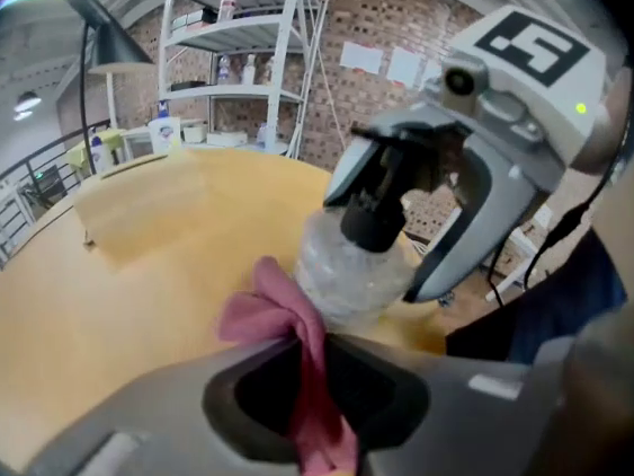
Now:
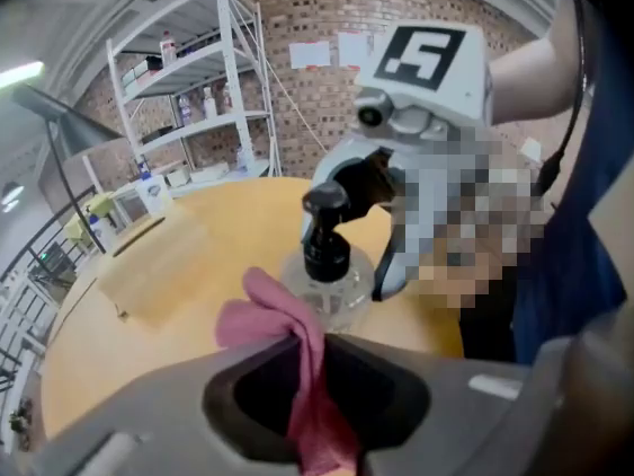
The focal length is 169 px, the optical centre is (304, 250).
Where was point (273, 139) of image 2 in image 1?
[299, 126]
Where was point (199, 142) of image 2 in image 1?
[226, 107]
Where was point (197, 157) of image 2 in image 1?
[219, 121]
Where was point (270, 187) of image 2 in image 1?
[285, 165]
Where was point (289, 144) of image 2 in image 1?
[313, 137]
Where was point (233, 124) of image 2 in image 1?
[265, 98]
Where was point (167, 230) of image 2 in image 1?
[165, 168]
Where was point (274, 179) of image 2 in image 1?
[290, 160]
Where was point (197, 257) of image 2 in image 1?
[188, 207]
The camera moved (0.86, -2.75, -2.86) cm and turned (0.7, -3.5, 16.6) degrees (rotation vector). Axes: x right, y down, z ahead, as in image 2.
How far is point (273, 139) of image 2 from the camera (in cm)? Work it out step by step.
Match in image 1: (299, 126)
Lens distortion: too large to triangulate
Depth by eye ≈ 119.3 cm
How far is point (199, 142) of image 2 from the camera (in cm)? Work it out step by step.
Match in image 1: (226, 107)
Lens distortion: too large to triangulate
Depth by eye ≈ 130.1 cm
